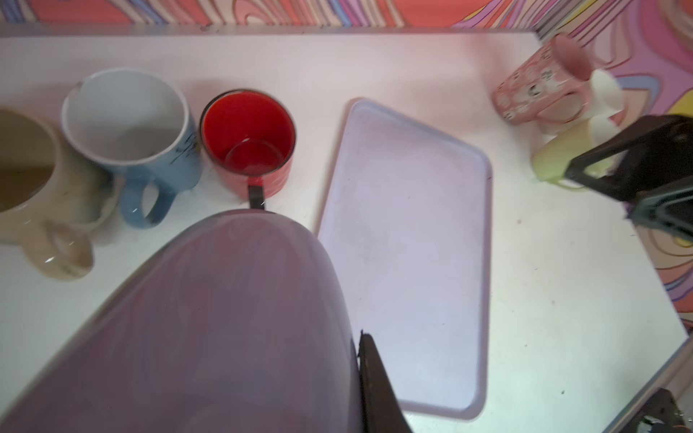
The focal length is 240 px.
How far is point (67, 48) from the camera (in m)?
0.286
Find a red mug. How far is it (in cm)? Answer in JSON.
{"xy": [246, 123], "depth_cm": 28.1}
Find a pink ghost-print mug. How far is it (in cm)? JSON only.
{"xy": [554, 74], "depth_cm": 38.9}
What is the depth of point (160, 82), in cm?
20.6
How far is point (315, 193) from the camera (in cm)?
33.1
